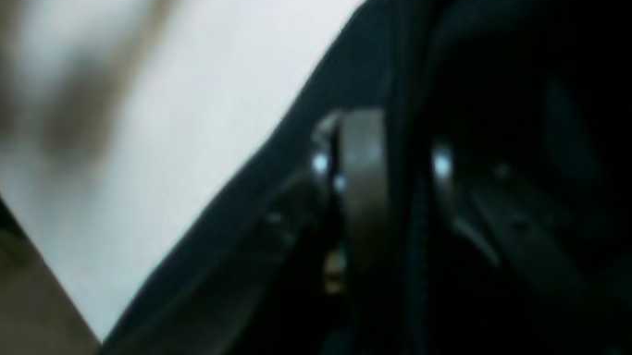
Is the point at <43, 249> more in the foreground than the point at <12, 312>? Yes.
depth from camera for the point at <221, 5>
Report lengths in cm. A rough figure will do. 22 cm.
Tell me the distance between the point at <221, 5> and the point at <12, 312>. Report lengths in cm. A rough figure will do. 147 cm.
